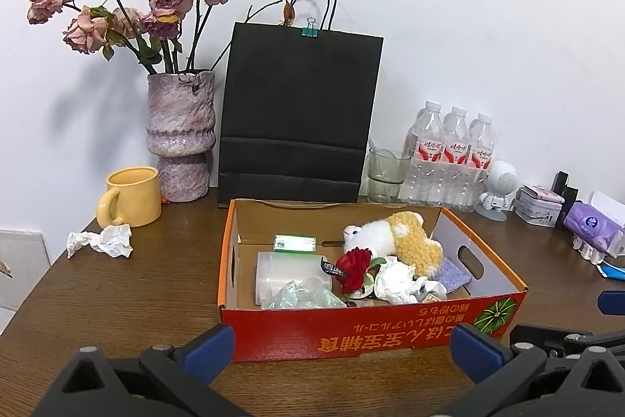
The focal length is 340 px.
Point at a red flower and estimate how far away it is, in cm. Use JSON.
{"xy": [354, 268], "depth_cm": 38.5}
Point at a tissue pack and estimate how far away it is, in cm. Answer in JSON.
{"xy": [595, 230], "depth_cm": 58.7}
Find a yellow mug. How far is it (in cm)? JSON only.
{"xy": [132, 202], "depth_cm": 45.9}
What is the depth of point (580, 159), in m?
0.751
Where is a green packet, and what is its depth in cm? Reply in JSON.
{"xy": [295, 242], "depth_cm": 39.6}
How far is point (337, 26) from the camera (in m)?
0.554
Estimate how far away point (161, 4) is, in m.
0.325
